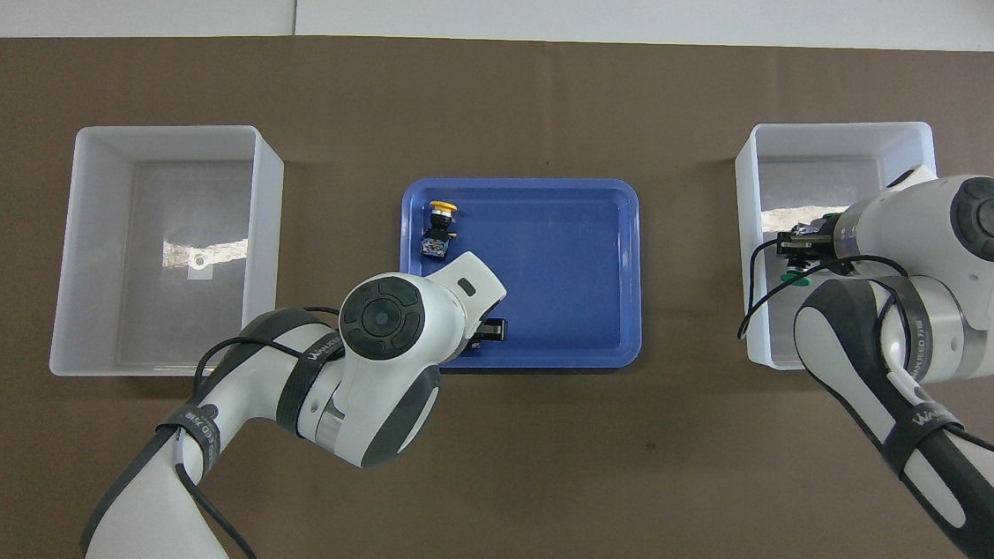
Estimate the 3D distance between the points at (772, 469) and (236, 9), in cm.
105.5
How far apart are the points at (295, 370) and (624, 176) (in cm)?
55.0
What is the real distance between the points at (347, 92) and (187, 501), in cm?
66.4
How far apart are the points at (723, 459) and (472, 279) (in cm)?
46.3
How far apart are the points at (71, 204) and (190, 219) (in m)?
0.139
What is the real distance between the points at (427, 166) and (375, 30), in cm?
23.1
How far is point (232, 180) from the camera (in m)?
0.890
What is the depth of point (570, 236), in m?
0.886
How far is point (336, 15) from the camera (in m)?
0.934
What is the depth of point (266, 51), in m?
0.925
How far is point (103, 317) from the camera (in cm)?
84.3
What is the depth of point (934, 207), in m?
0.497
